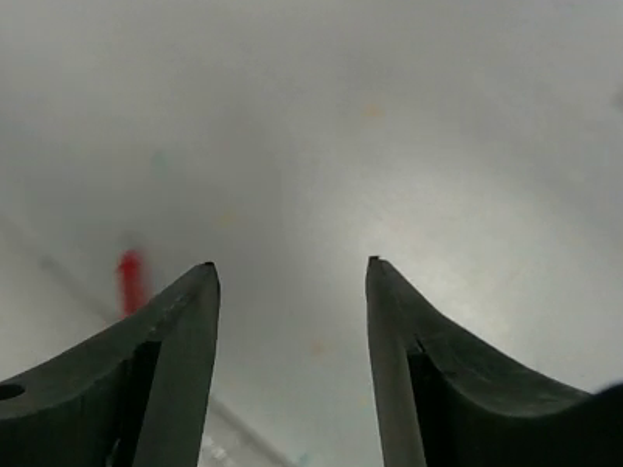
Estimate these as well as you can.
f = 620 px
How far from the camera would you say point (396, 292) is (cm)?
About 11.9 cm from the camera.
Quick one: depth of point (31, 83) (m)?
Approximately 0.240 m.
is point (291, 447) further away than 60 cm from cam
no
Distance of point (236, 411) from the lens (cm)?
26.9 cm or so.
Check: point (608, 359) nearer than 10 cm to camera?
no
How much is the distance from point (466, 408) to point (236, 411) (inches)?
Around 8.7 in, point to point.
